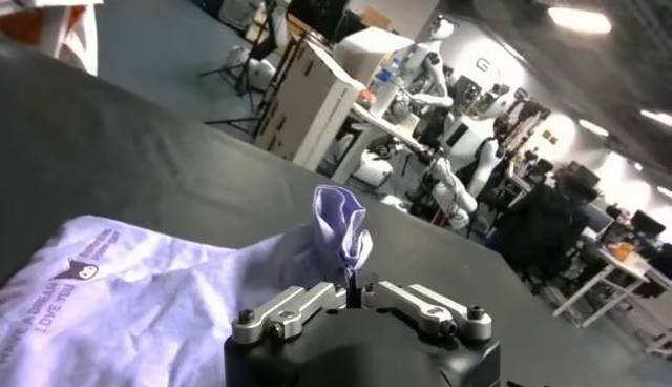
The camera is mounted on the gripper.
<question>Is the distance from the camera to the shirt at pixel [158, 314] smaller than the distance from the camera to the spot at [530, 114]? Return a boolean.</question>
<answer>true</answer>
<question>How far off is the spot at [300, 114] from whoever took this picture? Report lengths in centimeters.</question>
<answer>About 150.1 centimeters.</answer>
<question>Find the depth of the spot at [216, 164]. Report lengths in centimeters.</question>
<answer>It's 49.9 centimeters away.</answer>
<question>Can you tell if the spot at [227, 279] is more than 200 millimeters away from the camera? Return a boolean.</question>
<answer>true</answer>
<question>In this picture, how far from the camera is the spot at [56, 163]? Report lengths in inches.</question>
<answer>Estimated at 13.3 inches.</answer>
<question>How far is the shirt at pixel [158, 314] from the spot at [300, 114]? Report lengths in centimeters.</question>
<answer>approx 131.6 centimeters</answer>
